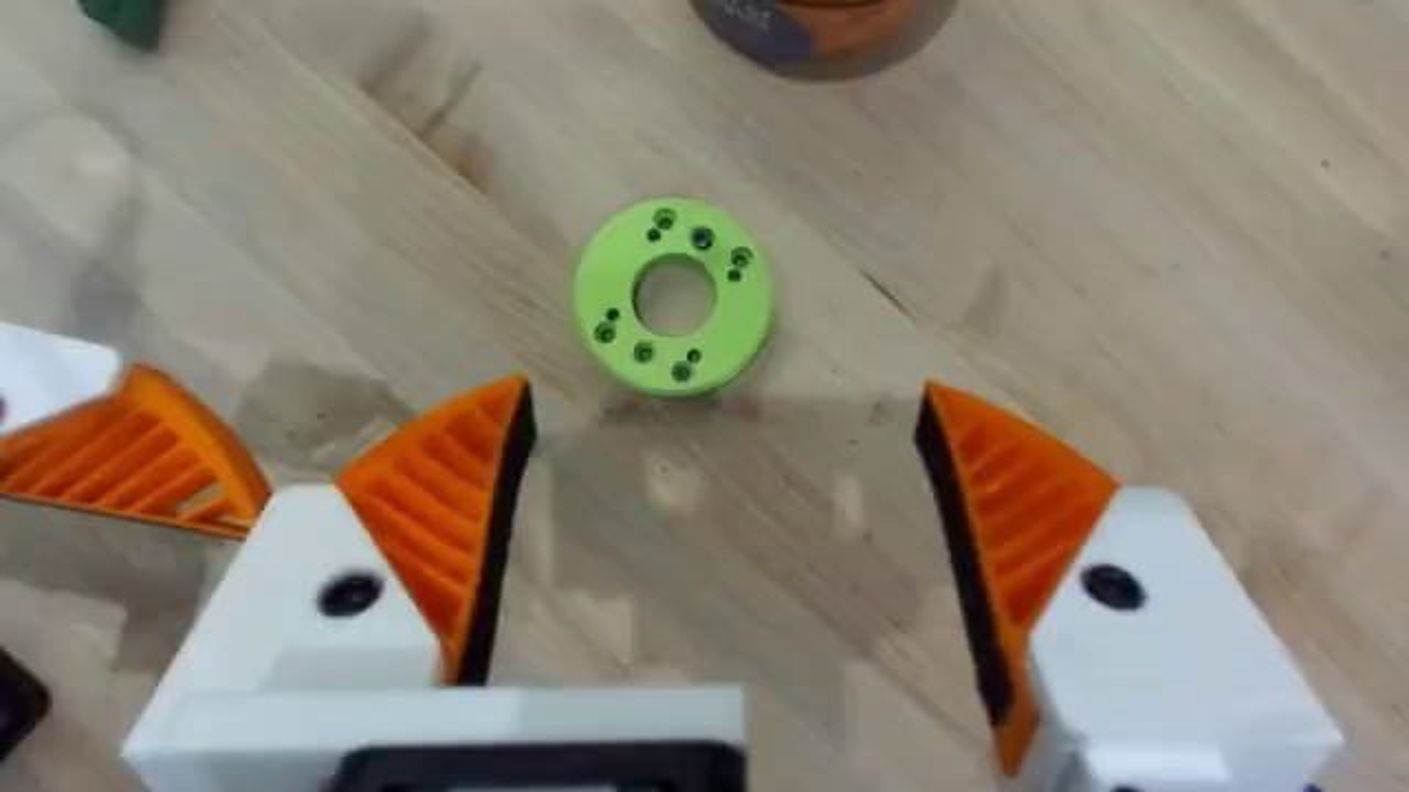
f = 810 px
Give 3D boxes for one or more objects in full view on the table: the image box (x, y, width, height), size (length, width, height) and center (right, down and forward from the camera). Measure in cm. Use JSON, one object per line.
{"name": "green ring", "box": [572, 198, 201, 198], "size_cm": [8.6, 8.5, 2.1], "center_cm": [-1.5, -4.4, 36.6]}

